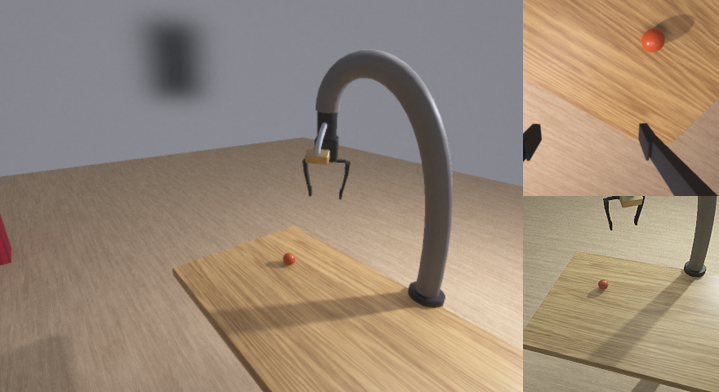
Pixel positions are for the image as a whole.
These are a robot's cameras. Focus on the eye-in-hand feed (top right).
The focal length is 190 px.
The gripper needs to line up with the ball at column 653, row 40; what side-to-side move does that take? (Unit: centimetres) 9.4 centimetres right
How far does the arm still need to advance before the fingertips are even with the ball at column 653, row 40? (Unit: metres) 0.182 metres
